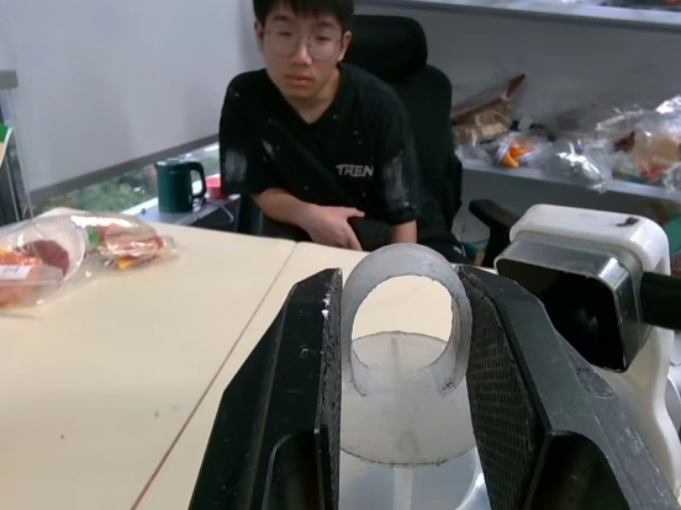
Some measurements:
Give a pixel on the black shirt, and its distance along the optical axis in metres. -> [326, 155], 1.026 m
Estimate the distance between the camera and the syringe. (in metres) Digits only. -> not found
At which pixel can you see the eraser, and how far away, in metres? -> eraser not found
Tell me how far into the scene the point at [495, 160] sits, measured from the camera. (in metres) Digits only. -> 1.463
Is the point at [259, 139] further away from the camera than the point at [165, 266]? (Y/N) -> Y
